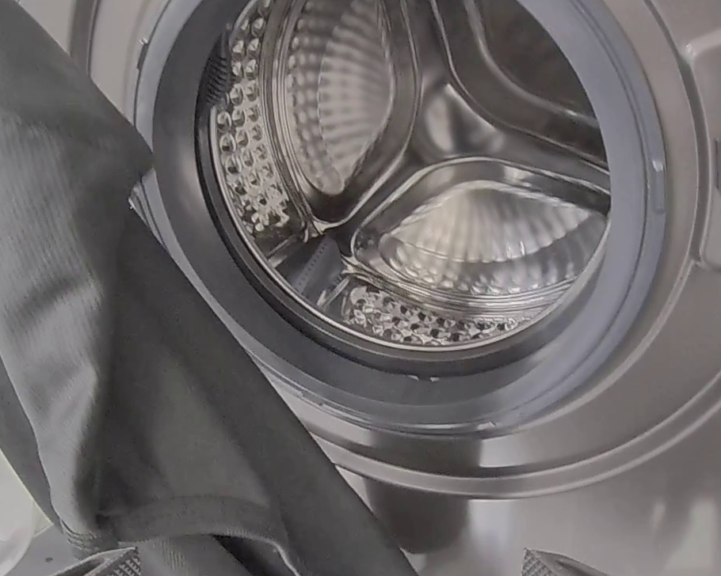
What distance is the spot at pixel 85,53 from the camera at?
9.5 inches
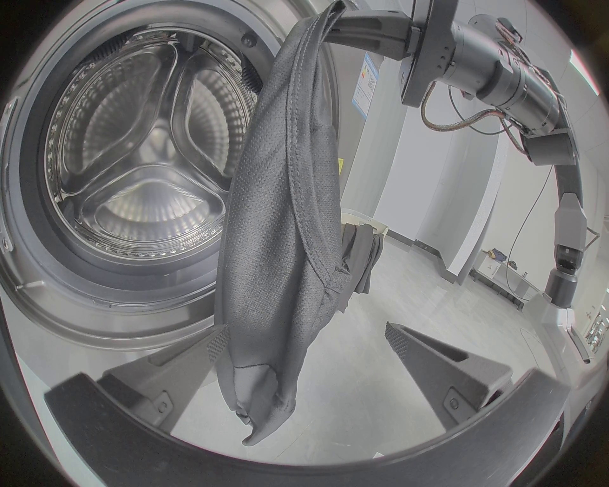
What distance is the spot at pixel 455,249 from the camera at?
53.4 inches
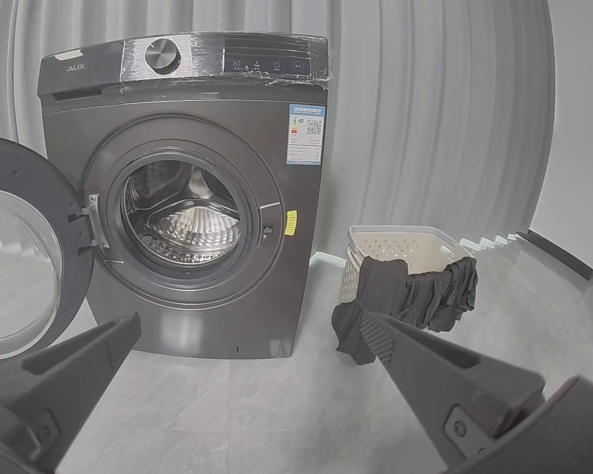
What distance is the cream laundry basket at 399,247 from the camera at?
35.3 inches
